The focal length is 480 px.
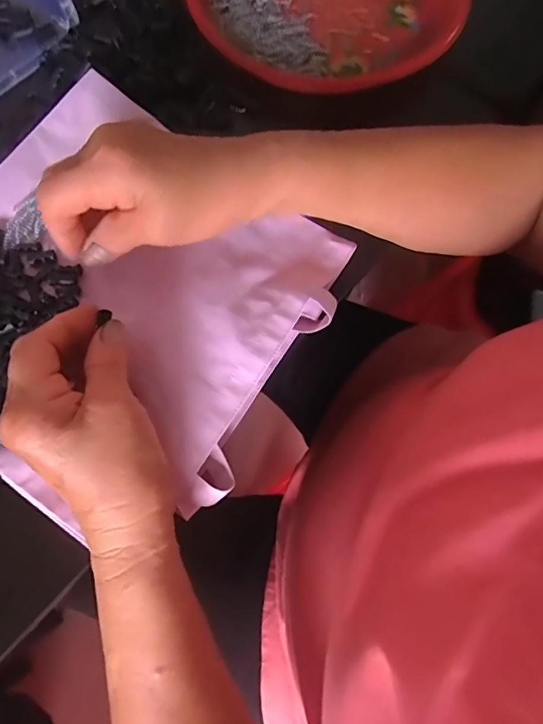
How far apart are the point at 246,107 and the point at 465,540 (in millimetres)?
343

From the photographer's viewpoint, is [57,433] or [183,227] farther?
[183,227]

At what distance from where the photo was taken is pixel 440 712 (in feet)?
0.65

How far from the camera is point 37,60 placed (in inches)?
14.34

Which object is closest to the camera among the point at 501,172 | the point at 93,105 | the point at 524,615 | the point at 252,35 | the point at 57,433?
the point at 524,615

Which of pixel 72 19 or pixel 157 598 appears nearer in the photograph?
pixel 157 598

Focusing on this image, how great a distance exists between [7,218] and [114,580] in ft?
0.84

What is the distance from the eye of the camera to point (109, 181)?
23.2cm

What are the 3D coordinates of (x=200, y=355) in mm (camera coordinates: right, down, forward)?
(-46, -5, 304)

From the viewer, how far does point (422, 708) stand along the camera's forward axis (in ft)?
0.66

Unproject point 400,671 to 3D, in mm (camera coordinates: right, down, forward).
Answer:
(53, 129, 214)

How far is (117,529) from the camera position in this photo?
241 millimetres

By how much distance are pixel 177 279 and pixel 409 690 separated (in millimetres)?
243

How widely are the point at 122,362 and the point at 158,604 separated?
0.13 meters

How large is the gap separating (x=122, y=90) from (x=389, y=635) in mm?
385

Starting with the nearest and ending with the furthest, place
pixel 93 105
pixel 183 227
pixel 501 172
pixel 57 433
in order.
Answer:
pixel 57 433
pixel 183 227
pixel 501 172
pixel 93 105

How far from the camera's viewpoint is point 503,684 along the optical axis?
19.0cm

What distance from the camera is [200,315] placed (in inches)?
12.11

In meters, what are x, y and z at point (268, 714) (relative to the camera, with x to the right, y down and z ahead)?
(-0.004, 0.285, 0.416)

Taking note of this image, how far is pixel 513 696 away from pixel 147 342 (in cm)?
24.3

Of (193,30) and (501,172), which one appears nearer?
(501,172)

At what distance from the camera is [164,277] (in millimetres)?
309

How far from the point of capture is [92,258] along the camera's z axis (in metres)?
0.28
